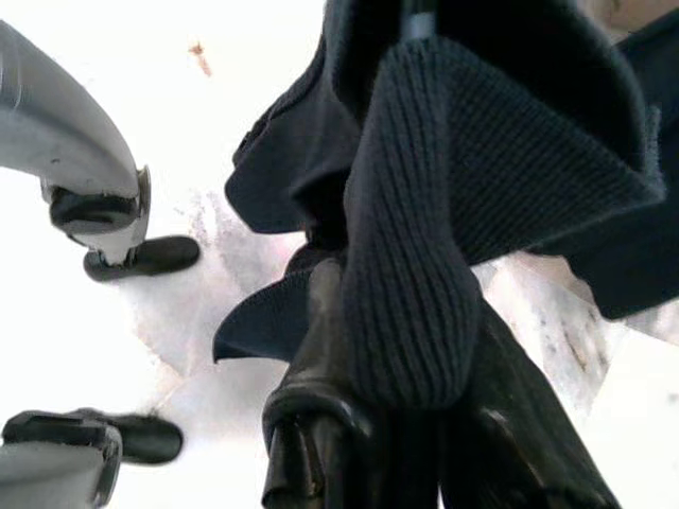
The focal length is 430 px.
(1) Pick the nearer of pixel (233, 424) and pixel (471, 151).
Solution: Pixel (471, 151).
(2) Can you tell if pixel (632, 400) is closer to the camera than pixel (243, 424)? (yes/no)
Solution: No.
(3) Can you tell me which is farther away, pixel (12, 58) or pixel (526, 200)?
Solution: Pixel (12, 58).
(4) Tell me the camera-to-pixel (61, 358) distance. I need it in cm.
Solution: Roughly 62.0 centimetres.
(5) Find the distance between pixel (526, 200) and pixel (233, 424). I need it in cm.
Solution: Roughly 68.4 centimetres.
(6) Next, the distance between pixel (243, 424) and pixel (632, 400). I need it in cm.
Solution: Roughly 81.0 centimetres.
